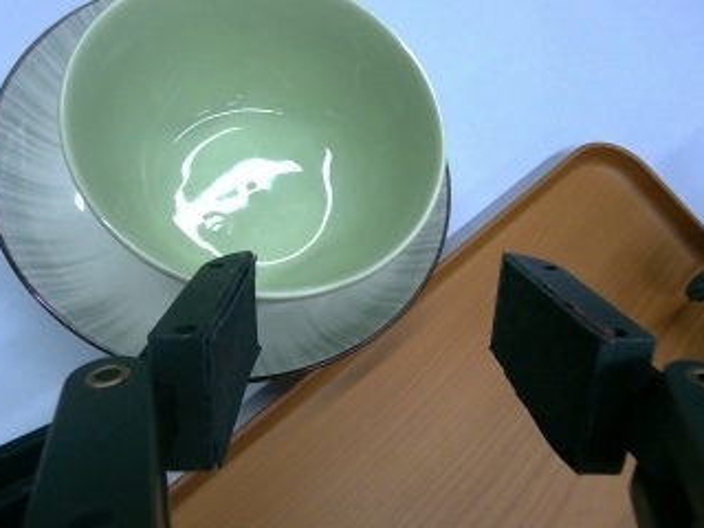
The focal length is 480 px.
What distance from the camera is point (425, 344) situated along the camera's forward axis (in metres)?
0.26

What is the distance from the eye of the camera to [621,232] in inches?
12.52

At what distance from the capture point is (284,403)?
0.23 m

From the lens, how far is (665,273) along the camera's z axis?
0.32 meters

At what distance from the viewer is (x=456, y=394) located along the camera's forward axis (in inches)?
10.05

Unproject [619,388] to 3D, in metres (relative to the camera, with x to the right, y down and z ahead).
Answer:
(0.041, 0.019, 0.074)

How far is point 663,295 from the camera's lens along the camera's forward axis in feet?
1.01

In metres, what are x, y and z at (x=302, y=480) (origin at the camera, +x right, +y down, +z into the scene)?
(-0.023, 0.100, 0.218)

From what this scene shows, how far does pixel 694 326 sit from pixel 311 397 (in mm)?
246

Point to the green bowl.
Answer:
[249,133]

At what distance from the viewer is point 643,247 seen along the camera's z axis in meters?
0.32

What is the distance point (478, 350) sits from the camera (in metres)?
0.27

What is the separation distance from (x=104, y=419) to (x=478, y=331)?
23.7 centimetres

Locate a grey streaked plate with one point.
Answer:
[38, 240]
